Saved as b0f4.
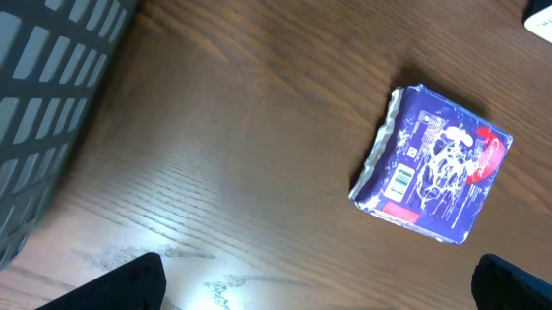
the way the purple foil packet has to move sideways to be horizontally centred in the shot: left.
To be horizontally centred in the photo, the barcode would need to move left.
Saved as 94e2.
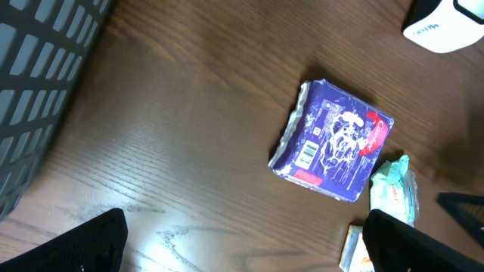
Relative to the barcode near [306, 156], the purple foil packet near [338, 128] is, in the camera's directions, 4.0 centimeters right, 3.3 centimeters up and 0.4 centimeters forward.
